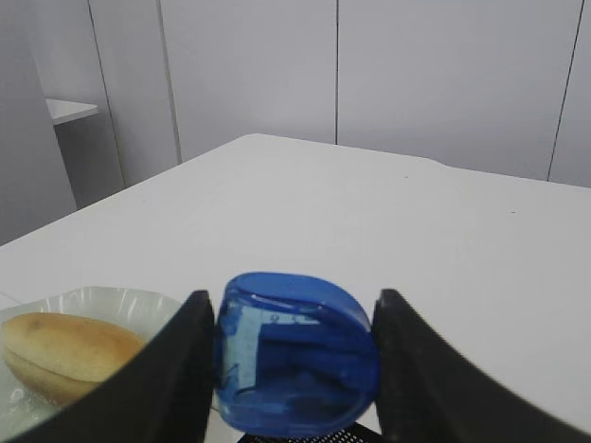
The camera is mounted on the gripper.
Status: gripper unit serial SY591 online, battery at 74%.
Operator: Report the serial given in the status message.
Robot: The serial given is SY591.
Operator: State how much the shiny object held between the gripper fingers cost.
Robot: I can't tell what it cost from the photo.
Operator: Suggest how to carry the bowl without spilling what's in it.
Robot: Keep it level and move slowly.
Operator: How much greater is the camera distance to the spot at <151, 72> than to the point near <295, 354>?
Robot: 1.13m
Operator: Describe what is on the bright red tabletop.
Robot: The tabletop is white, not red.
